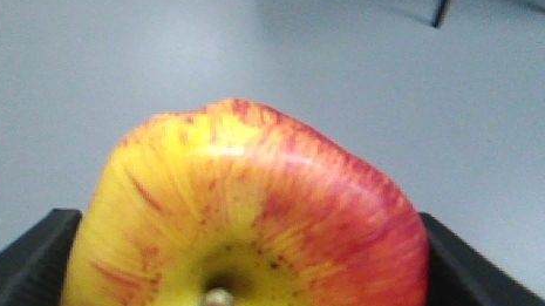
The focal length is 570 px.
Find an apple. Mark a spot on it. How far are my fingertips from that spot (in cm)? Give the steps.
Where the fingertips would meet: at (246, 245), depth ≈ 12.0 cm
Apple: at (249, 262), depth ≈ 9.4 cm
Forward = object depth - fingertip depth = 9.4 - 12.0 = -2.6 cm
Right of the fingertips ≈ 0.0 cm
Down from the fingertips ≈ -0.4 cm
Straight-line distance = sqrt(forward^2 + right^2 + down^2) = sqrt((-2.6)^2 + 0.0^2 + (-0.4)^2) = 2.6 cm
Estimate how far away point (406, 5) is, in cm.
144.8
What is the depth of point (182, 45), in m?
1.362
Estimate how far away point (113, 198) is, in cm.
9.5
